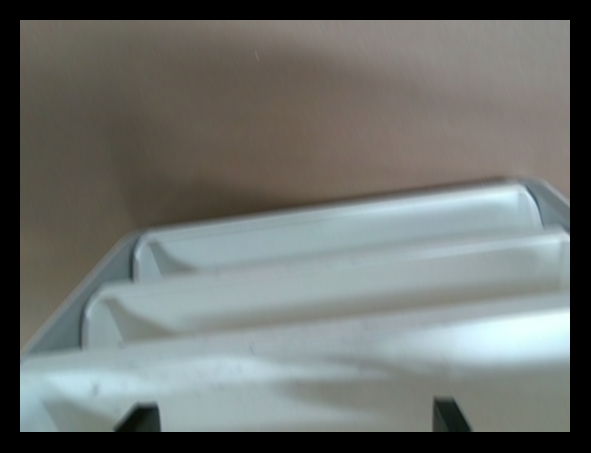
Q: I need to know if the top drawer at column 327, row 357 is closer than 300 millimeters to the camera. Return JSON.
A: {"result": true}
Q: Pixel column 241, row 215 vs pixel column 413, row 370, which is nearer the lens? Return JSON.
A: {"result": "pixel column 413, row 370"}
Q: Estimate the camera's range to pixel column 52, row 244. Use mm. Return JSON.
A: {"result_mm": 352}
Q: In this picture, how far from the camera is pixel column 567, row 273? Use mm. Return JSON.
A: {"result_mm": 214}
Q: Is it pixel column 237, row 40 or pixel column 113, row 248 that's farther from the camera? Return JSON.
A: {"result": "pixel column 113, row 248"}
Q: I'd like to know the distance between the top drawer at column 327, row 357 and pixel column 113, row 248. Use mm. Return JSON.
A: {"result_mm": 228}
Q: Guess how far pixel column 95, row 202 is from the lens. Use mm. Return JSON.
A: {"result_mm": 334}
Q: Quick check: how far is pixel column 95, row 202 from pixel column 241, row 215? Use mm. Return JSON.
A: {"result_mm": 102}
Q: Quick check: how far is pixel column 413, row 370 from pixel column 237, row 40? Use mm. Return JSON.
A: {"result_mm": 210}
